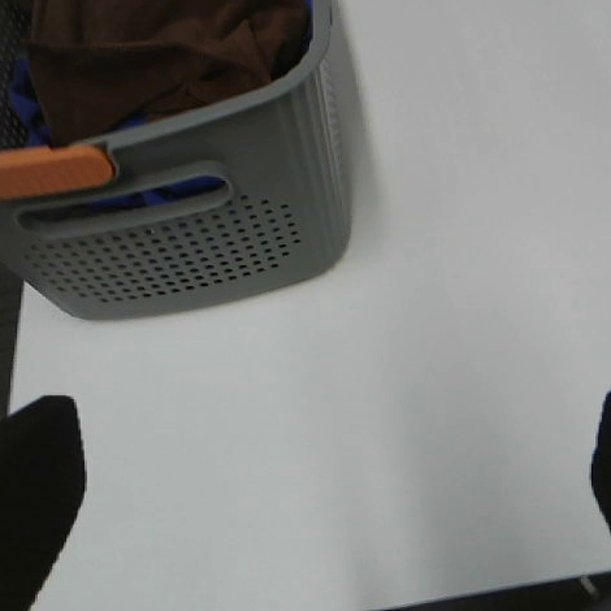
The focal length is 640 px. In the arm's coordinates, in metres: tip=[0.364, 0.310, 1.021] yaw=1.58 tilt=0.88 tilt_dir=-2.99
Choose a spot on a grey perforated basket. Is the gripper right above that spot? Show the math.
Grey perforated basket: pixel (187, 247)
Where the gripper would land: (408, 569)
Offset right in the picture ≈ -0.125 m
Offset up in the picture ≈ 0.176 m
Picture right, in the arm's axes = (cos(yaw), sin(yaw)) = (cos(1.58), sin(1.58)) = (-0.009, 1.000)
Picture up, in the arm's axes = (-sin(yaw), cos(yaw)) = (-1.000, -0.009)
Move = offset right × picture right + offset up × picture up = -0.125 × (-0.009, 1.000) + 0.176 × (-1.000, -0.009) = (-0.175, -0.127) m
New position = tip + move = (0.364, 0.310) + (-0.175, -0.127) = (0.189, 0.183) m
Length of the move = √((-0.175)² + (-0.127)²) = 0.216 m
Lined up (within 0.02 m)? 0.216 ≥ 0.02, so no
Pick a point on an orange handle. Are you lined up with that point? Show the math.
Orange handle: pixel (11, 174)
Where the gripper would land: (408, 569)
Offset right in the picture ≈ -0.177 m
Offset up in the picture ≈ 0.162 m
Picture right, in the arm's axes = (cos(yaw), sin(yaw)) = (cos(1.58), sin(1.58)) = (-0.009, 1.000)
Picture up, in the arm's axes = (-sin(yaw), cos(yaw)) = (-1.000, -0.009)
Move = offset right × picture right + offset up × picture up = -0.177 × (-0.009, 1.000) + 0.162 × (-1.000, -0.009) = (-0.160, -0.178) m
New position = tip + move = (0.364, 0.310) + (-0.160, -0.178) = (0.204, 0.132) m
Length of the move = √((-0.160)² + (-0.178)²) = 0.239 m
Lined up (within 0.02 m)? 0.239 ≥ 0.02, so no
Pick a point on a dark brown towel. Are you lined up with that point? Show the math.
Dark brown towel: pixel (155, 44)
Where the gripper would land: (408, 569)
Offset right in the picture ≈ -0.153 m
Offset up in the picture ≈ 0.318 m
Picture right, in the arm's axes = (cos(yaw), sin(yaw)) = (cos(1.58), sin(1.58)) = (-0.009, 1.000)
Picture up, in the arm's axes = (-sin(yaw), cos(yaw)) = (-1.000, -0.009)
Move = offset right × picture right + offset up × picture up = -0.153 × (-0.009, 1.000) + 0.318 × (-1.000, -0.009) = (-0.317, -0.156) m
New position = tip + move = (0.364, 0.310) + (-0.317, -0.156) = (0.047, 0.154) m
Length of the move = √((-0.317)² + (-0.156)²) = 0.353 m
Lined up (within 0.02 m)? 0.353 ≥ 0.02, so no
